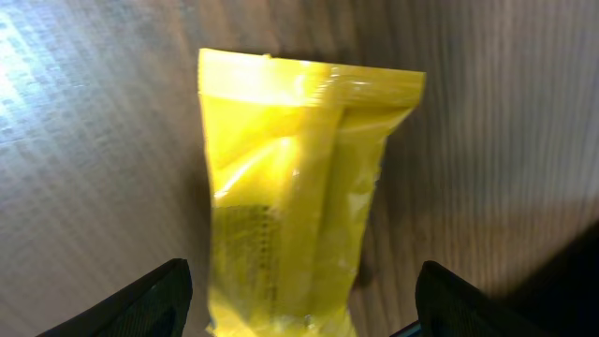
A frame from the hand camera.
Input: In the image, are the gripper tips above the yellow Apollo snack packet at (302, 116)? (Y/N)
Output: N.
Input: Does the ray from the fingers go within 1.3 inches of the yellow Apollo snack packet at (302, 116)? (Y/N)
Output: N.
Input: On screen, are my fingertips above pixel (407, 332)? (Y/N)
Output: Y.
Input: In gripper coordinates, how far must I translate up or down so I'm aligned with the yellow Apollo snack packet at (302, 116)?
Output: 1.9 inches up.
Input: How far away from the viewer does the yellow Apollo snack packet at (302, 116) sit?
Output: 3.3 inches.
